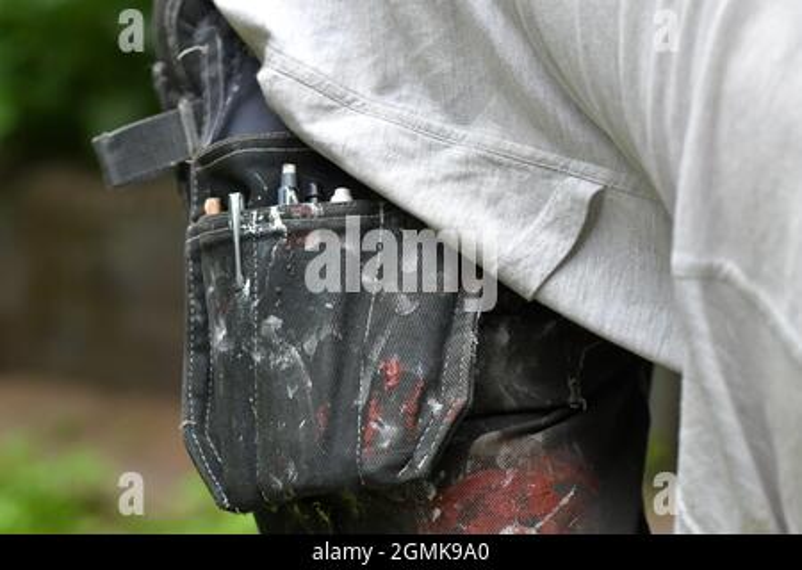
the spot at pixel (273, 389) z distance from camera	1.52 m.
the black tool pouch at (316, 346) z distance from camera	1.50 m.
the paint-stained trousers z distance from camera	1.53 m.
